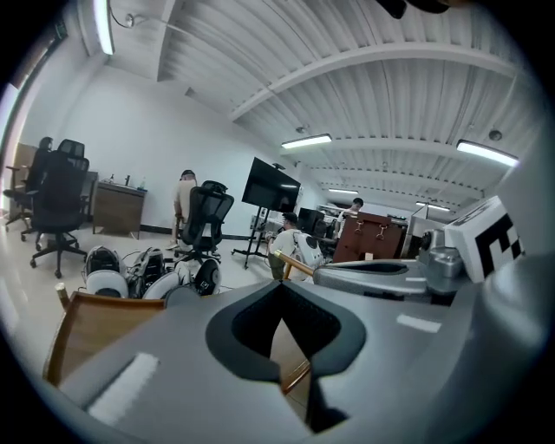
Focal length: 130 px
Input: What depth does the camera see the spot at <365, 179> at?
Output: 3.87 m.
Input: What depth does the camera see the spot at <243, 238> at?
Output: 3.33 m.
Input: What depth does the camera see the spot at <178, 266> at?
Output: 0.87 m.
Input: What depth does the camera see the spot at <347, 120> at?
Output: 1.87 m.
